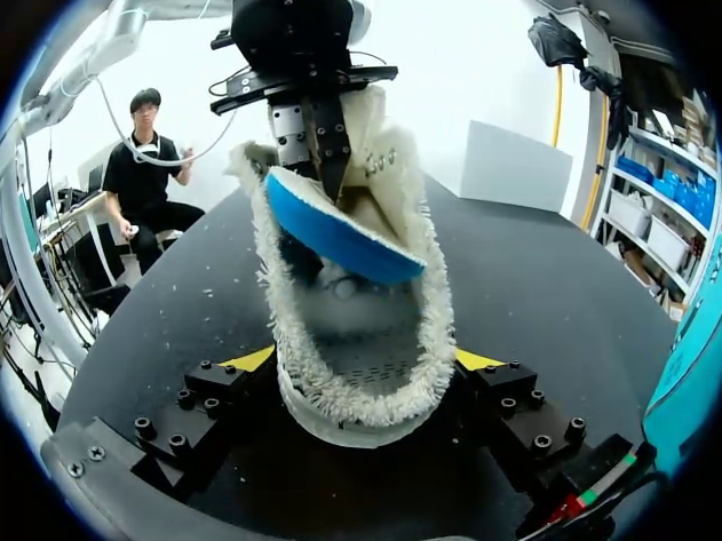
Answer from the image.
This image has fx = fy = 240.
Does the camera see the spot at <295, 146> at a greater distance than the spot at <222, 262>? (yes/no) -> No
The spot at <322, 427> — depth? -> 2.9 in
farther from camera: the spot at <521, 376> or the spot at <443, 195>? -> The spot at <443, 195>
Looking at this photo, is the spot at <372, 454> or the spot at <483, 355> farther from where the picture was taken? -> The spot at <483, 355>
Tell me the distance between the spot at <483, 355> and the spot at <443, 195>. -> 12.9 in
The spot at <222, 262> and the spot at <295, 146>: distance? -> 4.7 in
